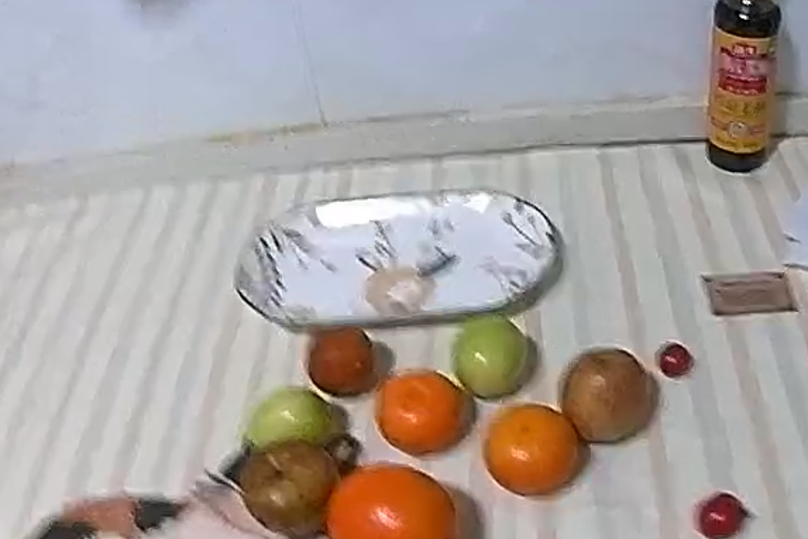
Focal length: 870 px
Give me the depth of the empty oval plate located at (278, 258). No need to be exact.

It's roughly 76 cm from the lens.

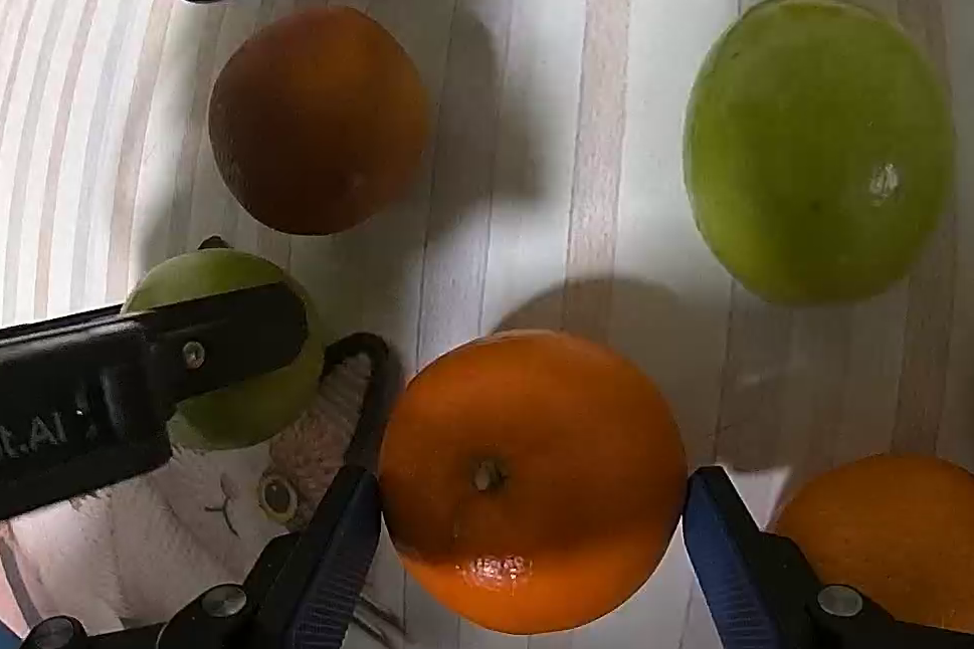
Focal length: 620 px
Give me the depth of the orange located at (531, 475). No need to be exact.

It's roughly 10 cm from the lens.

